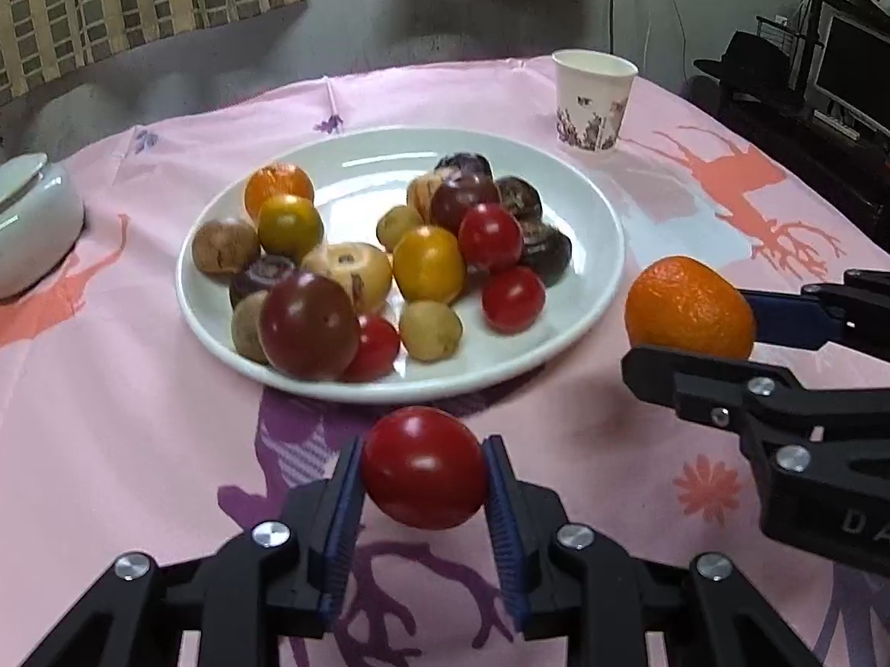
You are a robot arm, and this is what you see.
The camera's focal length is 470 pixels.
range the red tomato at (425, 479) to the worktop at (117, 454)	17.3 centimeters
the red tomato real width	2.9 centimeters
